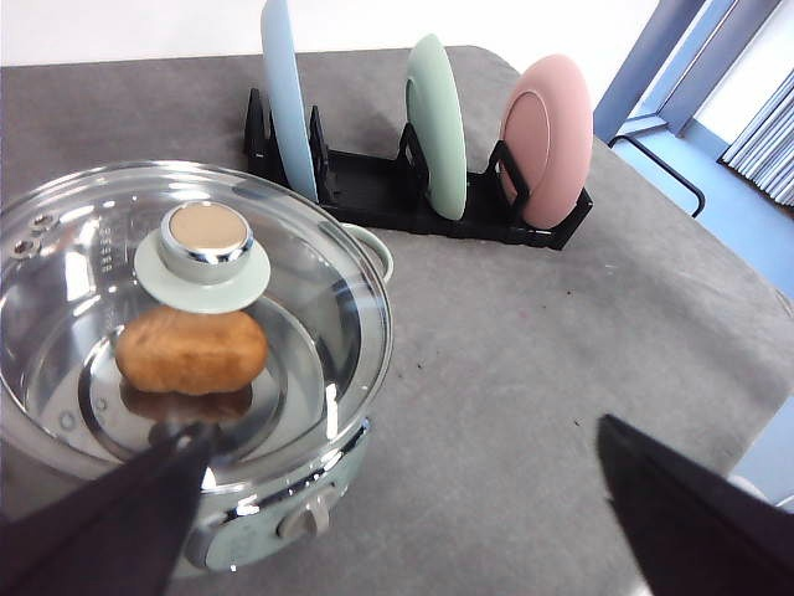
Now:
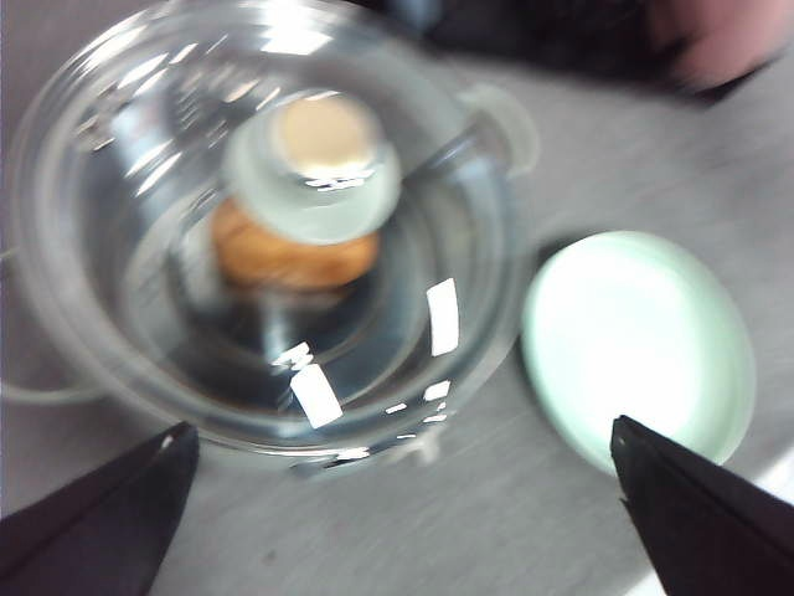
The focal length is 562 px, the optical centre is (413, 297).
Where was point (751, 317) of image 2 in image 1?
[621, 407]
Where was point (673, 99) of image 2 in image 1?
[523, 248]
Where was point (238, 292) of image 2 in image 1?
[147, 405]
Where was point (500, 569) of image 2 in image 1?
out of view
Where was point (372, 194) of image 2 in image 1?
[252, 274]
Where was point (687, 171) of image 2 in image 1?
[544, 298]
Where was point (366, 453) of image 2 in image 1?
[256, 498]
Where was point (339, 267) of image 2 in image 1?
[235, 362]
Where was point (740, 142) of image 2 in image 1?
[583, 275]
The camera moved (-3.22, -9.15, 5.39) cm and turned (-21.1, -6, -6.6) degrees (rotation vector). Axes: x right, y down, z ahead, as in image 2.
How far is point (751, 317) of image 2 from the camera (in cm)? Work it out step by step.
Match in image 1: (621, 407)
Lens distortion: small
Without the rotation = (621, 407) rotated by (21.1, 6, 6.6) degrees = (686, 226)
Shift in y = 226 - 317 = -91 px
Pixels from centre = 226 - 297 = -71 px
Depth = (focal length * move down - pixels from centre * move ahead) / shift = (562 * (-9.15) - (-71) * 5.39) / (-91) = (-5142.3 - (-382.69)) / (-91) = -4759.61 / (-91) = 52.3 cm
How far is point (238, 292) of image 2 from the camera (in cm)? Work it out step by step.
Match in image 1: (147, 405)
Lens distortion: small
Without the rotation = (147, 405) rotated by (21.1, 6, 6.6) degrees = (216, 169)
Shift in y = 169 - 292 = -123 px
Pixels from centre = 169 - 297 = -128 px
Depth = (focal length * move down - pixels from centre * move ahead) / shift = (562 * (-9.15) - (-128) * 5.39) / (-123) = (-5142.3 - (-689.92)) / (-123) = -4452.38 / (-123) = 36.2 cm
